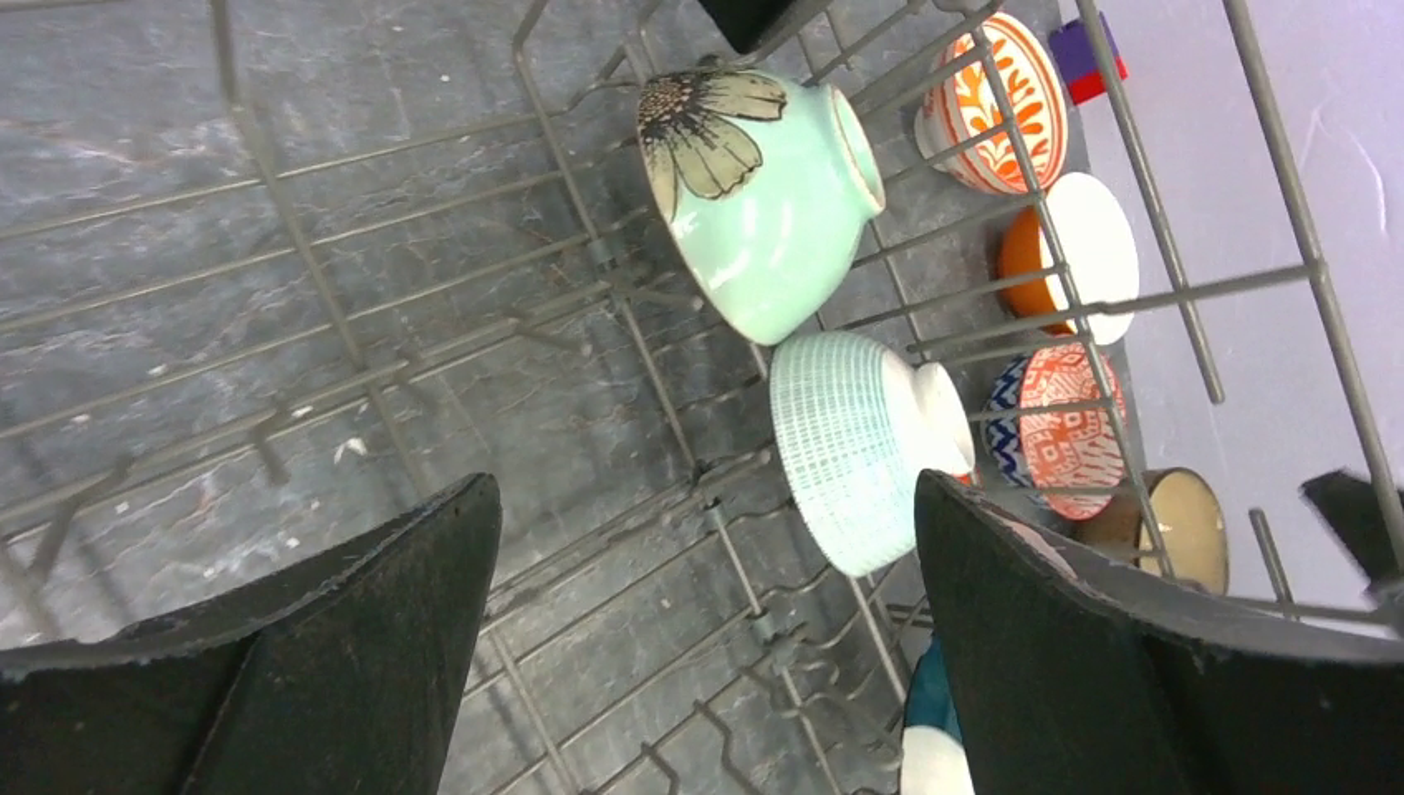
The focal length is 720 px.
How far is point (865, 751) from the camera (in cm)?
41.0
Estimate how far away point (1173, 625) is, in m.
0.071
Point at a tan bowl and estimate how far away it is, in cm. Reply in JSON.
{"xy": [1113, 530], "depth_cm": 47.2}
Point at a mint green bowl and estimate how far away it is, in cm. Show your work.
Pixel: (752, 141)
Opposite edges: (710, 70), (825, 299)
Size in the image = sqrt((825 - 710)**2 + (299 - 70)**2) = 256 px
Actual size ~ 9.6 cm
Depth = focal length * actual size / size in the image = 720 * 9.6 / 256 = 27.0 cm
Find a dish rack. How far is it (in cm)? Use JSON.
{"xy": [416, 265], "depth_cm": 30.1}
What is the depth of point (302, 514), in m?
0.271
